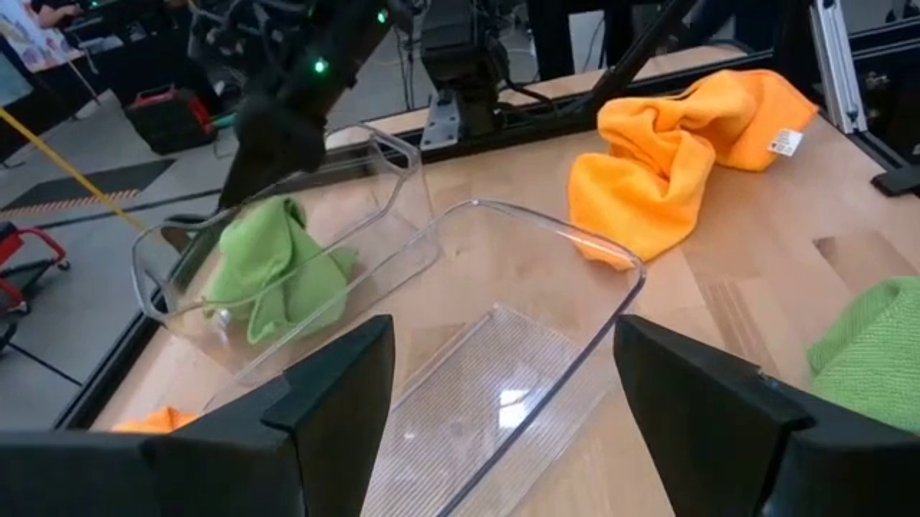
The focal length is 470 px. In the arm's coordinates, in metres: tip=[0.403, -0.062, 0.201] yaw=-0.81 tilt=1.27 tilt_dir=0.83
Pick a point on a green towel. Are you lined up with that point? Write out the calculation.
Green towel: pixel (864, 358)
Going straight down, the gripper lands: below the image
Offset right in the image: about 0.156 m
Offset up in the image: about 0.071 m
Image right, in the arm's axes = (cos(yaw), sin(yaw)) = (cos(-0.81), sin(-0.81)) = (0.689, -0.724)
Image up, in the arm's axes = (-sin(yaw), cos(yaw)) = (0.724, 0.689)
Move = offset right * image right + offset up * image up = 0.156 * (0.689, -0.724) + 0.071 * (0.724, 0.689) = (0.159, -0.064) m
Target = tip + move = (0.403, -0.062) + (0.159, -0.064) = (0.562, -0.126) m
Distance to move = sqrt(0.159^2 + (-0.064)^2) = 0.171 m
Lined up (within 0.02 m)? 0.171 >= 0.02, so no
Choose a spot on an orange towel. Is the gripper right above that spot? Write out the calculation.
Orange towel: pixel (637, 185)
Going straight down, the gripper lands: below the image
Offset right in the image: about 0.113 m
Offset up in the image: about 0.291 m
Image right, in the arm's axes = (cos(yaw), sin(yaw)) = (cos(-0.81), sin(-0.81)) = (0.689, -0.724)
Image up, in the arm's axes = (-sin(yaw), cos(yaw)) = (0.724, 0.689)
Move = offset right * image right + offset up * image up = 0.113 * (0.689, -0.724) + 0.291 * (0.724, 0.689) = (0.289, 0.119) m
Target = tip + move = (0.403, -0.062) + (0.289, 0.119) = (0.692, 0.057) m
Distance to move = sqrt(0.289^2 + 0.119^2) = 0.313 m
Lined up (within 0.02 m)? 0.313 >= 0.02, so no
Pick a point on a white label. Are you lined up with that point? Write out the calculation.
White label: pixel (787, 141)
Going straight down, the gripper lands: below the image
Offset right in the image: about 0.255 m
Offset up in the image: about 0.320 m
Image right, in the arm's axes = (cos(yaw), sin(yaw)) = (cos(-0.81), sin(-0.81)) = (0.689, -0.724)
Image up, in the arm's axes = (-sin(yaw), cos(yaw)) = (0.724, 0.689)
Move = offset right * image right + offset up * image up = 0.255 * (0.689, -0.724) + 0.320 * (0.724, 0.689) = (0.407, 0.036) m
Target = tip + move = (0.403, -0.062) + (0.407, 0.036) = (0.810, -0.026) m
Distance to move = sqrt(0.407^2 + 0.036^2) = 0.409 m
Lined up (within 0.02 m)? 0.409 >= 0.02, so no
